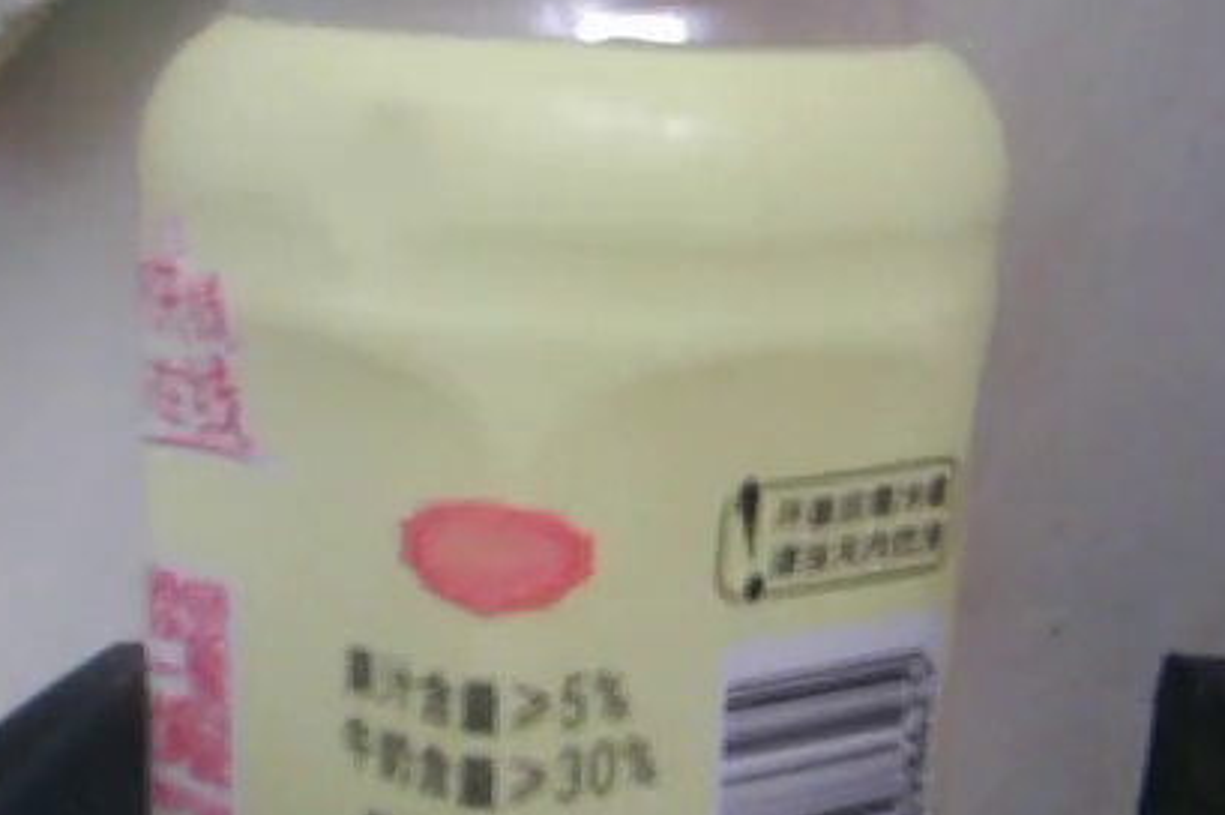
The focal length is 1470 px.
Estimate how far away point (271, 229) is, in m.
0.092
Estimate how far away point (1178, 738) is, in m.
0.112
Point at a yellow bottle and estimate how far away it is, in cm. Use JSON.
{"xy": [570, 235], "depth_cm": 9.1}
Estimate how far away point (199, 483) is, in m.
0.098
